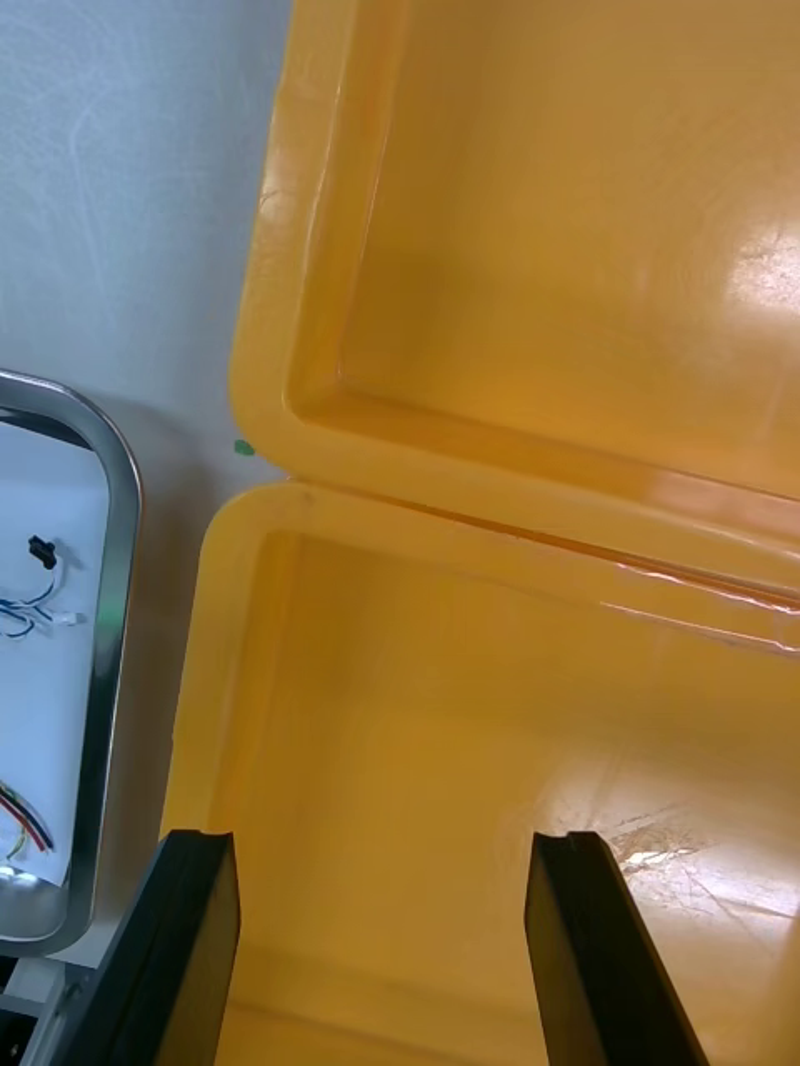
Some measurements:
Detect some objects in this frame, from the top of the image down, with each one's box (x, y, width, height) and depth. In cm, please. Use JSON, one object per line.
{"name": "yellow plastic tray", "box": [232, 0, 568, 583], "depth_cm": 22.4}
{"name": "metal tray", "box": [0, 370, 142, 586], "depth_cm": 29.4}
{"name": "white paper sheet", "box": [0, 423, 108, 461], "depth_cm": 25.6}
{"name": "yellow plastic tray", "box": [165, 483, 635, 583], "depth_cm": 27.5}

